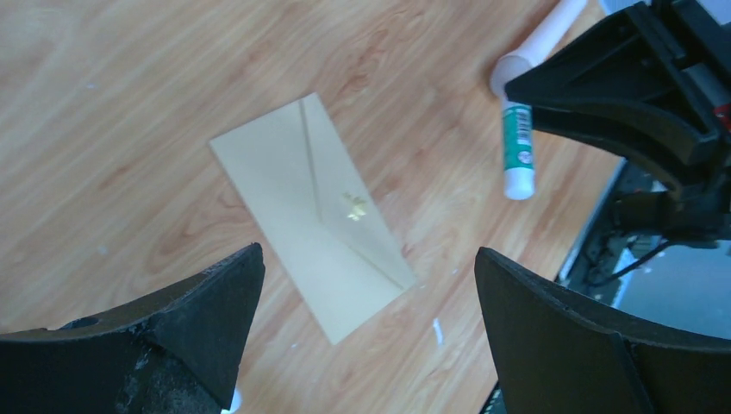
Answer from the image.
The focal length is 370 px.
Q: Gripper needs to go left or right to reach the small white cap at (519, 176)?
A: Right.
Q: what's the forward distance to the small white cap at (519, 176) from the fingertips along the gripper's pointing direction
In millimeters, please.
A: About 85 mm.
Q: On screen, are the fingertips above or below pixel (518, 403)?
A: Above.
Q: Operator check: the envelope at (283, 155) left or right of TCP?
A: Left.
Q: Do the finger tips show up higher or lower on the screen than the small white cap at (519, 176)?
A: Lower.
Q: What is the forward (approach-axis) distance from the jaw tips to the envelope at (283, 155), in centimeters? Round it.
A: About 17 cm.
